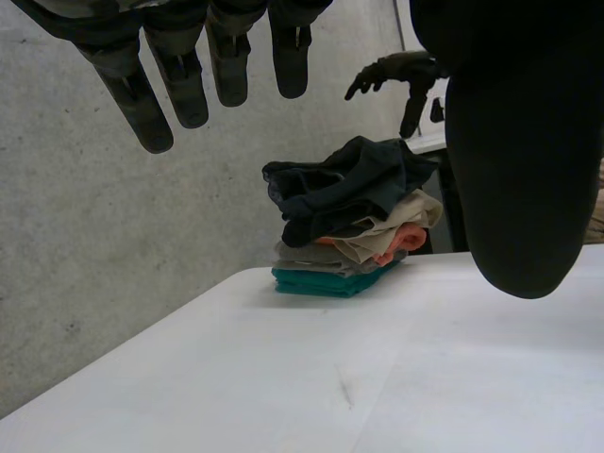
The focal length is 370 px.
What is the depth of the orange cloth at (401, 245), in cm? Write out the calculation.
Actual size ≈ 9.7 cm
Edges: (381, 266), (420, 227)
Apparent size = √((420 − 381)² + (266 − 227)²) = 55 px
Distance = focal length × actual size ÷ apparent size = 370 × 9.7 ÷ 55 = 65.3 cm
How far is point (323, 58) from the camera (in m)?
1.536
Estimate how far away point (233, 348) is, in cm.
56.4
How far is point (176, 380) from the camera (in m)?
0.515
